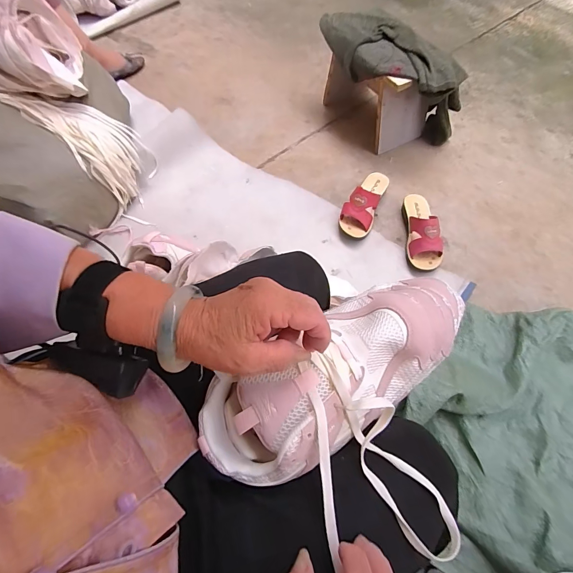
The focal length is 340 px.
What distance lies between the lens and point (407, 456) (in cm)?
31.4

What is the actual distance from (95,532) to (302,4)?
1895 mm

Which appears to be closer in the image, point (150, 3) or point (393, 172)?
point (393, 172)

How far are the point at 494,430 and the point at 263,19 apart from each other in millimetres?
1649

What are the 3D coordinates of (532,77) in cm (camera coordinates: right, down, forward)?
(85.4, -72.4, 118.6)

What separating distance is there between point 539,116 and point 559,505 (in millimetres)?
1110

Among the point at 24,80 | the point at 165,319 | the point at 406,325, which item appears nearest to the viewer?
the point at 165,319

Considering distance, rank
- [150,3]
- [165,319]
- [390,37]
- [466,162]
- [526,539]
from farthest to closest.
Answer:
1. [150,3]
2. [466,162]
3. [390,37]
4. [526,539]
5. [165,319]

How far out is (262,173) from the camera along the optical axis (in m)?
1.021

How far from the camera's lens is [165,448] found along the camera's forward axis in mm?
301

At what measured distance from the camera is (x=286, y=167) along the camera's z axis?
1027mm

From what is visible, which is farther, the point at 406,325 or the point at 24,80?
the point at 24,80

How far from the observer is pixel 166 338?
24.0cm

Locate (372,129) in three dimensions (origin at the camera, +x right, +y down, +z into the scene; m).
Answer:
(0.262, -0.482, 1.052)

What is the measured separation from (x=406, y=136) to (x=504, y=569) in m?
1.000

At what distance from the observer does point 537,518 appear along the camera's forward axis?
0.586 meters

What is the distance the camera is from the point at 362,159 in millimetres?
1023

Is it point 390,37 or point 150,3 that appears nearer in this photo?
point 390,37

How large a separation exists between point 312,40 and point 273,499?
4.774 feet

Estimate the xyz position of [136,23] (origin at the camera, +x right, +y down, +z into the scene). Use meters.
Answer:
(-0.621, -1.088, 1.427)

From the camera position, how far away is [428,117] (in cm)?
103.8

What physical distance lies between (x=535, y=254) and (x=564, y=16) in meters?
1.188

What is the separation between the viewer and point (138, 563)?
0.187 m
